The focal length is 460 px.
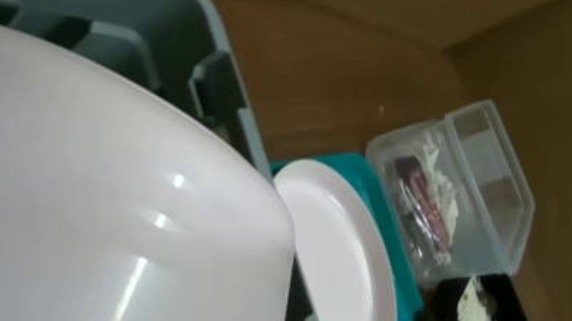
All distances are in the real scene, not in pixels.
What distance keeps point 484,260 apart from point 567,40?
0.762m

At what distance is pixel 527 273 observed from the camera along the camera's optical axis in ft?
3.265

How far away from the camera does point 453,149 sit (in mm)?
473

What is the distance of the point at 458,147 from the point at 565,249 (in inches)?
31.02

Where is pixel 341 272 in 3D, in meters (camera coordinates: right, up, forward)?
(0.049, -0.098, 0.402)

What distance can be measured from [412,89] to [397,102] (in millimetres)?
101

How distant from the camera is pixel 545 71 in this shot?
103.5 centimetres

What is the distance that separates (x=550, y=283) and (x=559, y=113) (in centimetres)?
40.3

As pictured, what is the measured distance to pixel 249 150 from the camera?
0.664 ft

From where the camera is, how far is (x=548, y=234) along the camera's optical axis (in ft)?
3.531

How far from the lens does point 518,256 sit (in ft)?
1.719

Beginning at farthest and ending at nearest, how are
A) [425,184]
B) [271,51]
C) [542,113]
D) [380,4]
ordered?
1. [542,113]
2. [380,4]
3. [425,184]
4. [271,51]

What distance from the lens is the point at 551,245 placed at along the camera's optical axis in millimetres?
1075

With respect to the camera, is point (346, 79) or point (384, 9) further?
point (384, 9)

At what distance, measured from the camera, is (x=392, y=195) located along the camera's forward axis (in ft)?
1.747

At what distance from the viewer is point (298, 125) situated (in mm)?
447

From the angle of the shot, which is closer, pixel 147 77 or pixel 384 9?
pixel 147 77

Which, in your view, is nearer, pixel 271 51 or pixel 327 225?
pixel 327 225

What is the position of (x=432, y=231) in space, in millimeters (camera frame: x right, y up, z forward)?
(170, -82, 532)

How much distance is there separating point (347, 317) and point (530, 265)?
2.769ft

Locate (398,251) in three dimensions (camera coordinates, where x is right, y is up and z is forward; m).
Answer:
(0.120, -0.097, 0.492)

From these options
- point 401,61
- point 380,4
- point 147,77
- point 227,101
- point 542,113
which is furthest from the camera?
point 542,113

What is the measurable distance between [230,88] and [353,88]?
1.263ft
